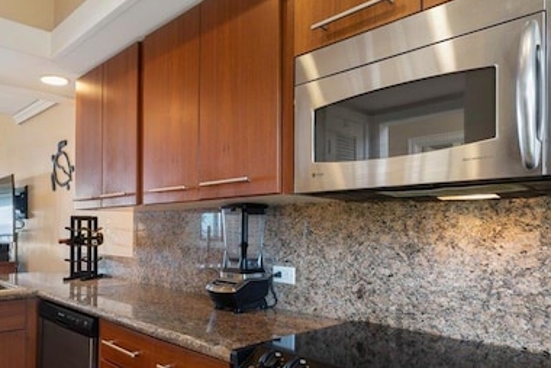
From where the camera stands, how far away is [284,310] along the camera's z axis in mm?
1875

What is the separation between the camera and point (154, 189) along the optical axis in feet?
6.71

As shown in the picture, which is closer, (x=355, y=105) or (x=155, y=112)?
(x=355, y=105)

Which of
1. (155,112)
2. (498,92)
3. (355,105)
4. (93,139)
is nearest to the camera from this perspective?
(498,92)

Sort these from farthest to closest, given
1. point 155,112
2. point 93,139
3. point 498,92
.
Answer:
point 93,139 > point 155,112 > point 498,92

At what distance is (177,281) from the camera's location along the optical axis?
244 centimetres

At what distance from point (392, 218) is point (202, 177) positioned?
0.74 metres

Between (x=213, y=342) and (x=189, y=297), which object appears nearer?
(x=213, y=342)

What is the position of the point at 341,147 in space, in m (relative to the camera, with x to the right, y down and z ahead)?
(0.19, -0.11, 1.41)

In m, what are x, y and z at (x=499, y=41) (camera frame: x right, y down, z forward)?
(0.49, -0.31, 1.14)

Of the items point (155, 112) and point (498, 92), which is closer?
point (498, 92)

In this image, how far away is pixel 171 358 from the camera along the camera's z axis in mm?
1435

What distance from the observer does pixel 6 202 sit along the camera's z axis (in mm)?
4215

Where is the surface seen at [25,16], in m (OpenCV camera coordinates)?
(-1.39, -0.93, 2.40)

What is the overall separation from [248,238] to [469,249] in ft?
2.79

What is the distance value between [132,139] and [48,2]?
1054 mm

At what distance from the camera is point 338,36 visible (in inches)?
56.8

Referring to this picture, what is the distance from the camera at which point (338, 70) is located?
1.42 m

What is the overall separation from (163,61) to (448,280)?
149 centimetres

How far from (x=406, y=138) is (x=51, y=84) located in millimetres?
2569

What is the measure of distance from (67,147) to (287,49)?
2.52 metres

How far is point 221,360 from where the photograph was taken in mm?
1277

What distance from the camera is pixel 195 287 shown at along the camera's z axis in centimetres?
235
